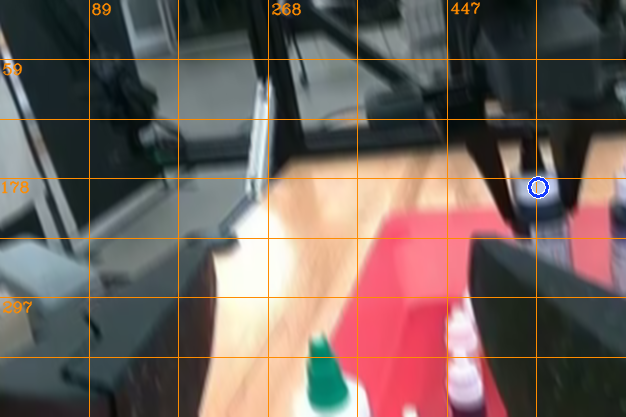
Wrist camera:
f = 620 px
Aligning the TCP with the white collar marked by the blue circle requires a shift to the right.
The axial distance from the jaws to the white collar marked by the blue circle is 22.7 cm.
